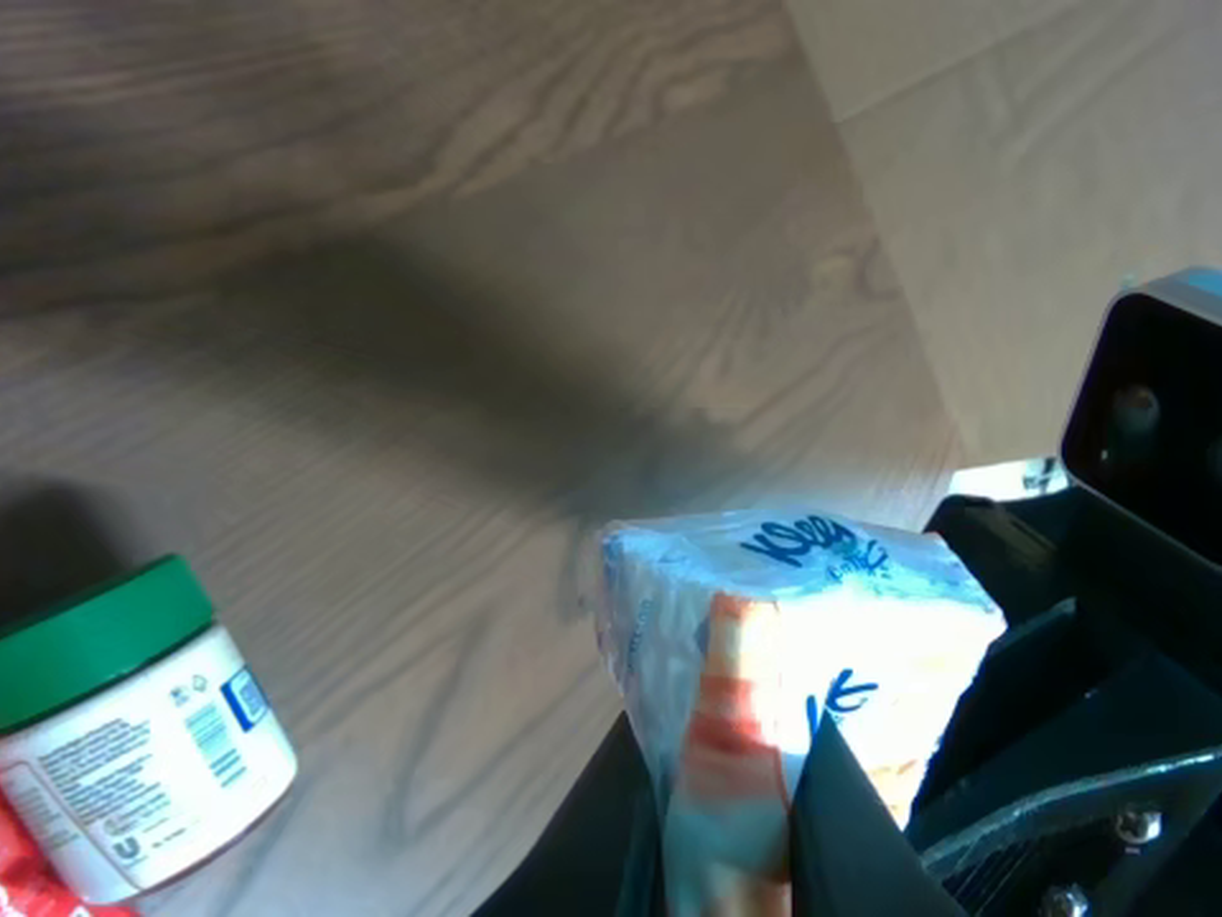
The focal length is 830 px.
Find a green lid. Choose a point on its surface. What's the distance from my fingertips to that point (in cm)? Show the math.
Where the fingertips would meet: at (699, 752), depth: about 9.5 cm
Green lid: at (92, 640), depth: about 22.8 cm
Ahead = object depth - fingertip depth = 22.8 - 9.5 = 13.3 cm
Right of the fingertips: about -17.1 cm
Down from the fingertips: about 1.7 cm
Straight-line distance = sqrt(ahead^2 + right^2 + down^2) = sqrt(13.3^2 + (-17.1)^2 + 1.7^2) = 21.7 cm
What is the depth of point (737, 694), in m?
0.074
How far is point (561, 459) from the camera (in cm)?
45.7
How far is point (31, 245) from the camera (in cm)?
28.3
